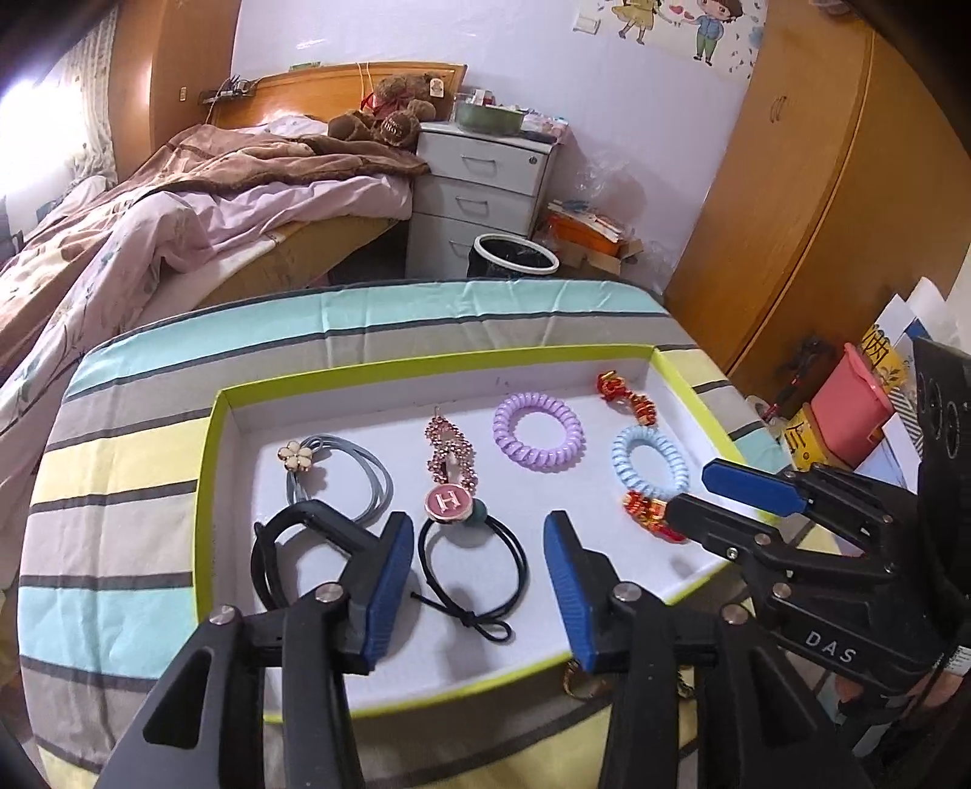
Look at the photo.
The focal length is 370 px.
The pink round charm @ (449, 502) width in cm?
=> 2.1
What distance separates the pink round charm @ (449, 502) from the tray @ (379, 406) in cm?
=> 7.4
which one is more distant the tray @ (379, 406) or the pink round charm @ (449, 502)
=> tray
